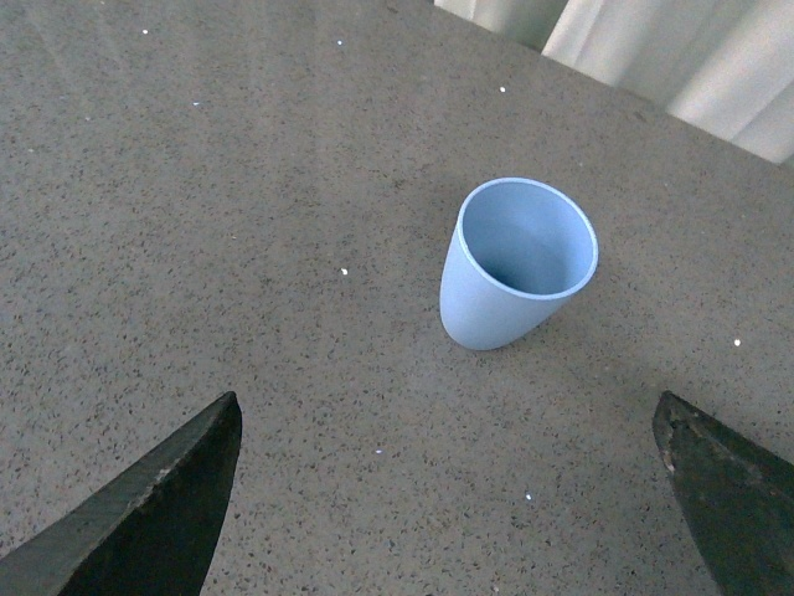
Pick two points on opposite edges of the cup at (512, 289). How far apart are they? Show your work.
Actual size ≈ 10.3 cm
Opposite edges: (497, 347), (542, 184)
Apparent size = sqrt((542 - 497)^2 + (347 - 184)^2) = 169 px
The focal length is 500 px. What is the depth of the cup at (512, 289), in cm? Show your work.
Distance = focal length * actual size / apparent size = 500 * 10.3 / 169 = 30.5 cm
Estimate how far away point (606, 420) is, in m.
0.334
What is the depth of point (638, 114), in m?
0.511
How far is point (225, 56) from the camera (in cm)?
46.3
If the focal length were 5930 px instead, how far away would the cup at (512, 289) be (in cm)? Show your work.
Distance = focal length * actual size / apparent size = 5930 * 10.3 / 169 = 361.4 cm
